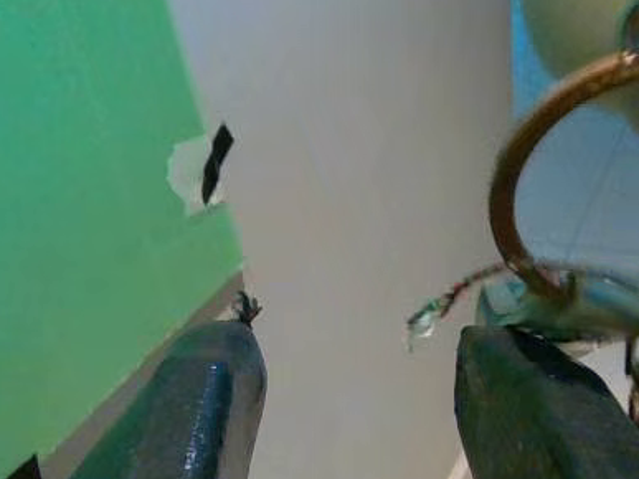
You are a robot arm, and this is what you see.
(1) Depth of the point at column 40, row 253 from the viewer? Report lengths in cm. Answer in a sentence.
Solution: I'd estimate 33.2 cm.
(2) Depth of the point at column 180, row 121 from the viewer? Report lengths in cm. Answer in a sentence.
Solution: I'd estimate 41.3 cm.
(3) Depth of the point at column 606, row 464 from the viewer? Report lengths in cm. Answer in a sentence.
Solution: I'd estimate 6.2 cm.
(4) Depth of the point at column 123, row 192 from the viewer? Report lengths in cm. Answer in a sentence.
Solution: I'd estimate 37.6 cm.
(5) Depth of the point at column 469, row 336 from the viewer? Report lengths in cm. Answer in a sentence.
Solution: I'd estimate 9.6 cm.
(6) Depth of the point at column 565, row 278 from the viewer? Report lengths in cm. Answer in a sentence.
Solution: I'd estimate 8.3 cm.
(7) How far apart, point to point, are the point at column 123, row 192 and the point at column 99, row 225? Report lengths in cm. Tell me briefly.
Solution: Estimated: 2.4 cm.
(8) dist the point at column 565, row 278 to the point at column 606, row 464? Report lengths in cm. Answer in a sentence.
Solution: They're about 2.7 cm apart.
